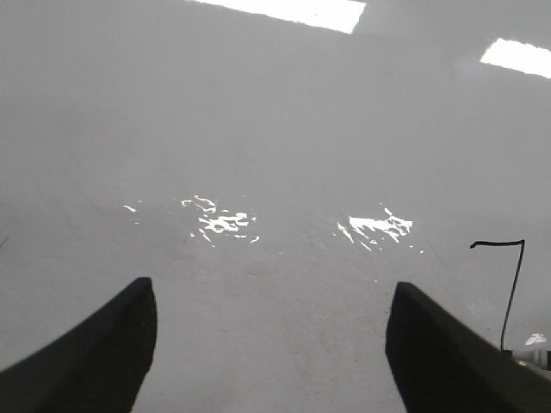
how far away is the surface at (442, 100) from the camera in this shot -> In this image, the depth of the surface at (442, 100) is roughly 29.6 centimetres.
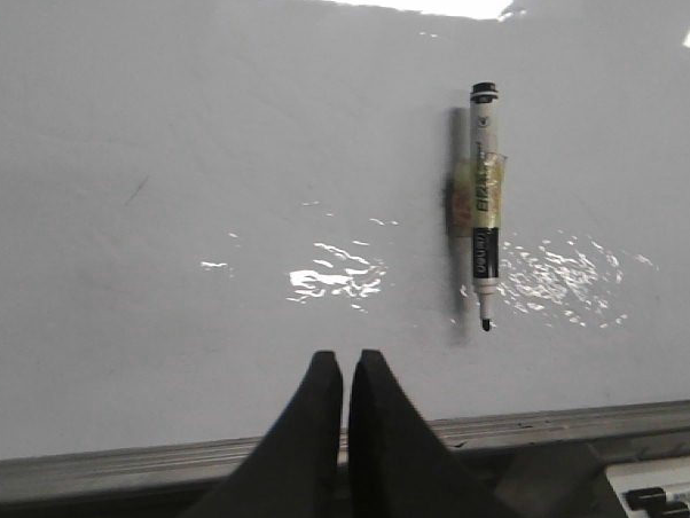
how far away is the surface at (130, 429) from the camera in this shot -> In this image, the depth of the surface at (130, 429) is roughly 28.7 centimetres.
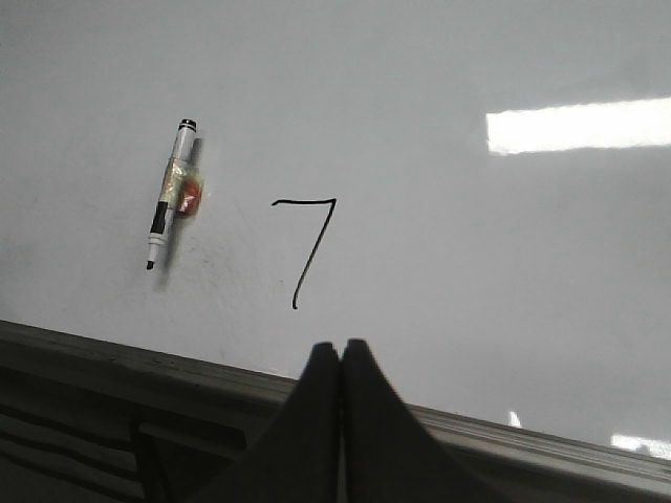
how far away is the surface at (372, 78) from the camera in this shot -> In this image, the depth of the surface at (372, 78) is roughly 41.4 centimetres.
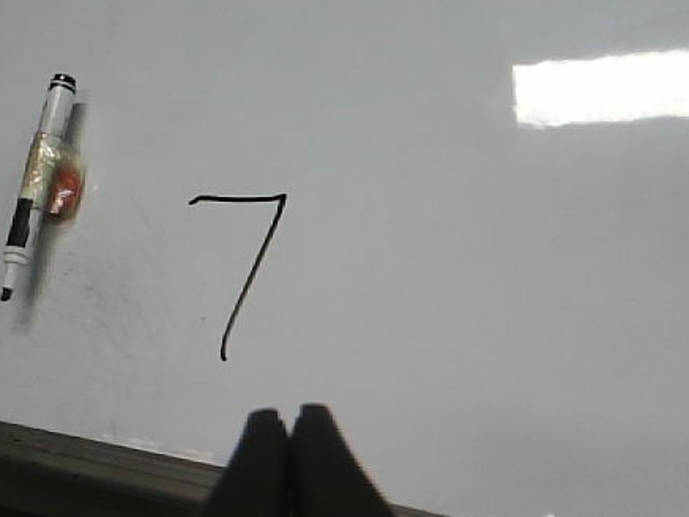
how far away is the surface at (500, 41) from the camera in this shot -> In this image, the depth of the surface at (500, 41) is roughly 37.6 centimetres.
